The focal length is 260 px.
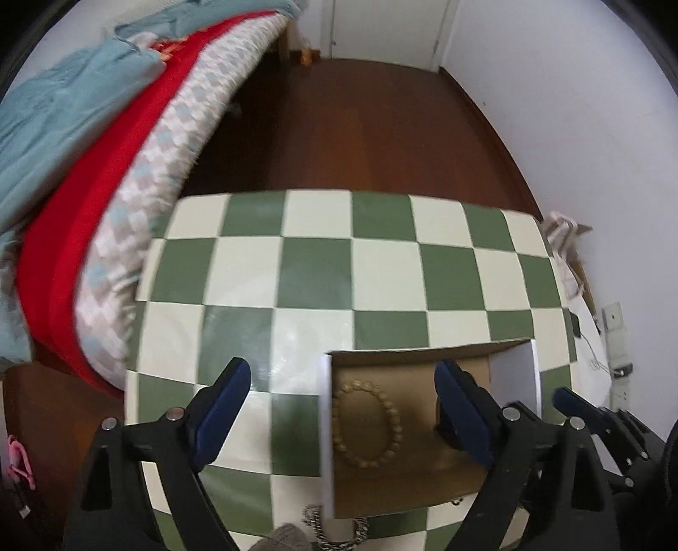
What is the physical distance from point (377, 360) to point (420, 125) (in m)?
1.29

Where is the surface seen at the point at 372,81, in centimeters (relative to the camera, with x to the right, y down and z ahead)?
(19.7, -129.2, 124.7)

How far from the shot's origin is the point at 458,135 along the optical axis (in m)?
1.09

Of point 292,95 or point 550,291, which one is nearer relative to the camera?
point 550,291

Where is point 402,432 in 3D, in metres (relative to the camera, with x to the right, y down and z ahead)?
(0.055, 0.132, 0.204)

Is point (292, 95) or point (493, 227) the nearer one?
point (493, 227)

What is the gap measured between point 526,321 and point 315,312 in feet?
0.82

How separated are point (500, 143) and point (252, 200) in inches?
53.17

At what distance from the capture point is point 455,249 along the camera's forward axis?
0.28 metres

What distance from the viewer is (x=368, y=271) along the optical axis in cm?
26.1

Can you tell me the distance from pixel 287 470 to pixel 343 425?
68 mm

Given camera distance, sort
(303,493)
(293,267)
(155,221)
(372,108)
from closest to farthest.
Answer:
(303,493) < (293,267) < (155,221) < (372,108)

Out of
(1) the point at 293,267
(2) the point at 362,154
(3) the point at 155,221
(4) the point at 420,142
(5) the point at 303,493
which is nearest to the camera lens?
(5) the point at 303,493

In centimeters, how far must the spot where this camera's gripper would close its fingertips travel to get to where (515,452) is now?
9.5

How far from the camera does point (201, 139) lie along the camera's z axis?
385mm

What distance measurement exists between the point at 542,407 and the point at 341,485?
9.65 inches

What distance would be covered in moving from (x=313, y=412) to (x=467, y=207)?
0.31 metres

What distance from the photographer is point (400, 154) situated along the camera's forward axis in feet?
3.17

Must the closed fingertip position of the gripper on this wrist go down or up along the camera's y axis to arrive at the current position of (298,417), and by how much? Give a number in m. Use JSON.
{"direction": "down", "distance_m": 0.079}

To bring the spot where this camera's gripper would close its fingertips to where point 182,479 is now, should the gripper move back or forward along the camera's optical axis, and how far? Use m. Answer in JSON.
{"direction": "back", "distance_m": 0.089}

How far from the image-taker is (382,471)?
19.1 centimetres

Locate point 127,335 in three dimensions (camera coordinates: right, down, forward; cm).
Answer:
(-25.5, 5.8, 22.8)

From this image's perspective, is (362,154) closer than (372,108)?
Yes

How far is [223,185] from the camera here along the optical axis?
83.5 centimetres

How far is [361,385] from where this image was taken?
0.706ft

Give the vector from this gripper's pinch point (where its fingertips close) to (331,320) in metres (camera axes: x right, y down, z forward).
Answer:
(-0.009, -0.004, 0.109)

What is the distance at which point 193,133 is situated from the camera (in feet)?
1.19
